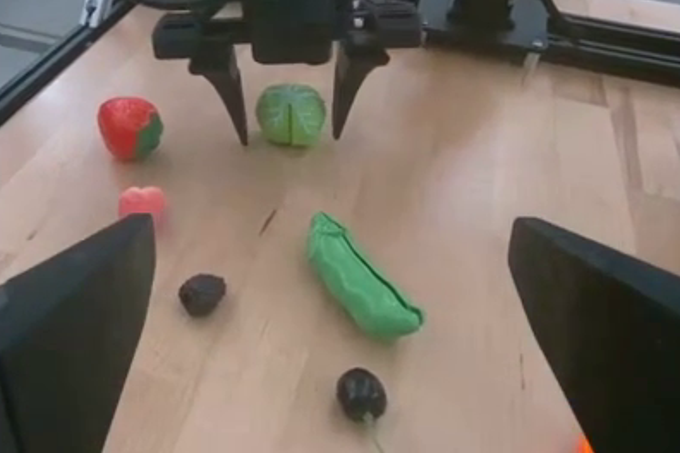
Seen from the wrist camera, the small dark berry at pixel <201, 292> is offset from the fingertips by 5 cm left.
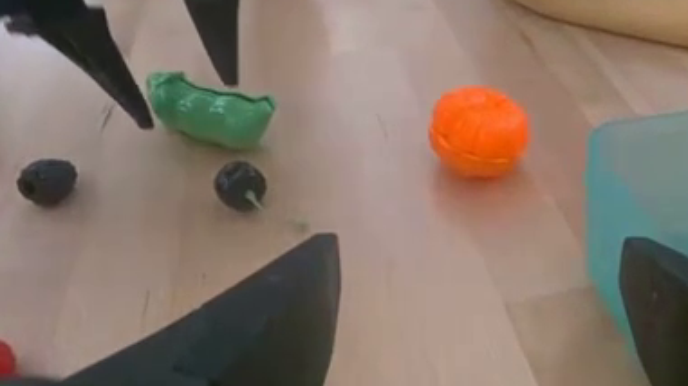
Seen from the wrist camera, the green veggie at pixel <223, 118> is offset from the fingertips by 12 cm left.
